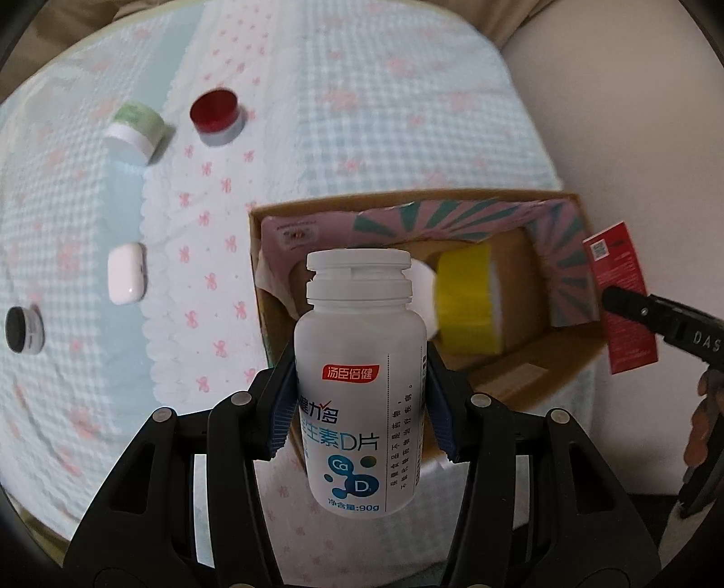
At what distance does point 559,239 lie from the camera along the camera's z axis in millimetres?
264

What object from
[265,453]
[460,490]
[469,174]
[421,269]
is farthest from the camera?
[469,174]

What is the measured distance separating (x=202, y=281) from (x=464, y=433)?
24.1 centimetres

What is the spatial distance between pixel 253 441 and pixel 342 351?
0.038m

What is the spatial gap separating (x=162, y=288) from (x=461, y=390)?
0.260 metres

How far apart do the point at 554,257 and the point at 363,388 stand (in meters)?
0.306

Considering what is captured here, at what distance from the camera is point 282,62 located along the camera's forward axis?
282 millimetres

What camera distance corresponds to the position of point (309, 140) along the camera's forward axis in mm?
272

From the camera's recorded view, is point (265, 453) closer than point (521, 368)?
Yes

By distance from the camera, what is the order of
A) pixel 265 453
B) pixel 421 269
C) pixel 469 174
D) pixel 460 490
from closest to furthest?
pixel 265 453 < pixel 421 269 < pixel 460 490 < pixel 469 174

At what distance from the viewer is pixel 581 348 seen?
215 mm

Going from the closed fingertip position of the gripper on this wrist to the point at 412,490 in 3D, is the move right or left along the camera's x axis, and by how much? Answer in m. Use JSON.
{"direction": "right", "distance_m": 0.020}

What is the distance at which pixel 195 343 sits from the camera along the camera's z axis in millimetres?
214

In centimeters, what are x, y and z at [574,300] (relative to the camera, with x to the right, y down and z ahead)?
(24.1, 2.5, 25.0)

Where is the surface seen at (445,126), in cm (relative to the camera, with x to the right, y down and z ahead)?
(10.9, -20.1, 32.1)

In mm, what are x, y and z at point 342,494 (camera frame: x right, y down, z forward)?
(-8, 79, 79)

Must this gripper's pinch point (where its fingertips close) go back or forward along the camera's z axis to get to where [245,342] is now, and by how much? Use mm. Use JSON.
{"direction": "forward", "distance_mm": 95}

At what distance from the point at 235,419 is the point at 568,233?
335mm

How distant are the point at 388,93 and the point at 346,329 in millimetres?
345

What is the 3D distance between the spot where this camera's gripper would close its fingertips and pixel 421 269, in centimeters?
9.4

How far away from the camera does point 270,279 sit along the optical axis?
0.524 ft

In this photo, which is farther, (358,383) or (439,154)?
(439,154)

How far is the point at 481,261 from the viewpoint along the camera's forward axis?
19.0 cm

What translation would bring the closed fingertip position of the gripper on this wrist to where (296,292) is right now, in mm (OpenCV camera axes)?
(-56, -23, 98)

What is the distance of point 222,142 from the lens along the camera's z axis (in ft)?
0.808

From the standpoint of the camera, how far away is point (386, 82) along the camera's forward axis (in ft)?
1.024

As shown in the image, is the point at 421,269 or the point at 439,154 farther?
the point at 439,154
